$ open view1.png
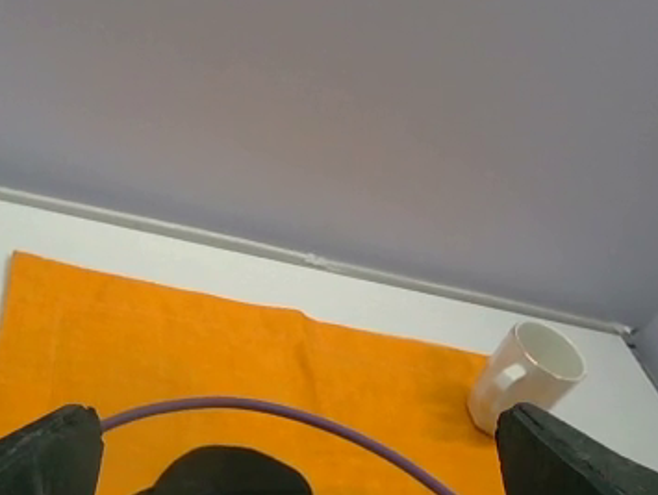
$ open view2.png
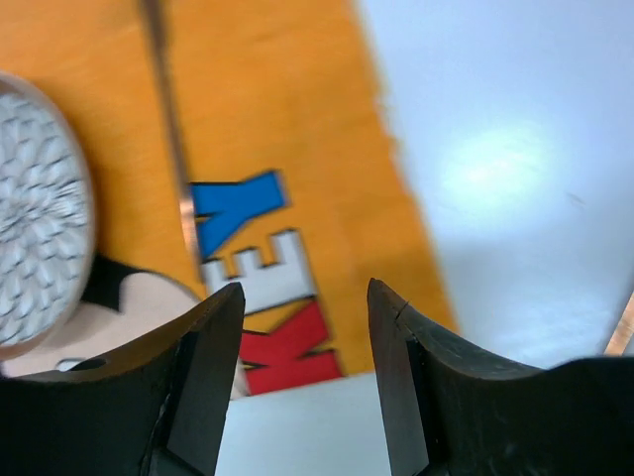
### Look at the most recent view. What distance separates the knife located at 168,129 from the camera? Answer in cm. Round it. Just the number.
27

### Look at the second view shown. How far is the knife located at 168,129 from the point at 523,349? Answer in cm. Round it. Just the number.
26

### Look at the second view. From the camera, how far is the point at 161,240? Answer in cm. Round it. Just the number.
27

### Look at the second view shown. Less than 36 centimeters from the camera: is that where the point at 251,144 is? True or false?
true

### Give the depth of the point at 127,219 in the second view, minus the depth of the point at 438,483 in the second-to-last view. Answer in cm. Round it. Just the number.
-36

